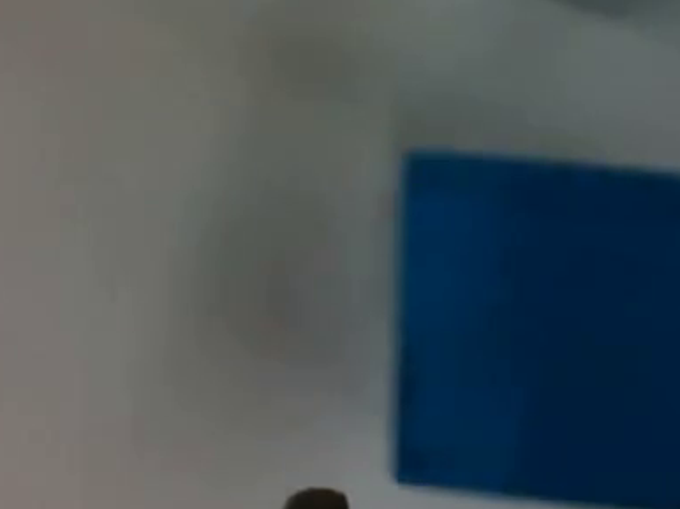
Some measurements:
Query: Compute the norm of the vector from pixel column 481, row 279 to the block at column 566, row 335.
Result: 0.015 metres.
Query: Compute the norm of the vector from pixel column 349, row 356 to pixel column 157, row 18.
Result: 0.079 metres.
Query: Compute the norm of the vector from pixel column 164, row 467 to pixel column 295, row 39.
Result: 0.089 metres.
Query: Compute the norm of the vector from pixel column 117, row 497 to pixel column 365, row 363.
Result: 0.056 metres.
